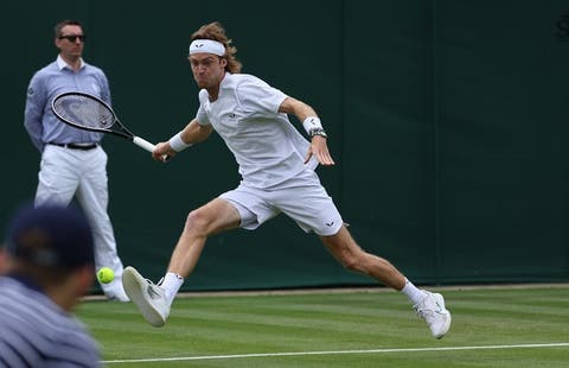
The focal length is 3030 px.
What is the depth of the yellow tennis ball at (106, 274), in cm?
2562.4
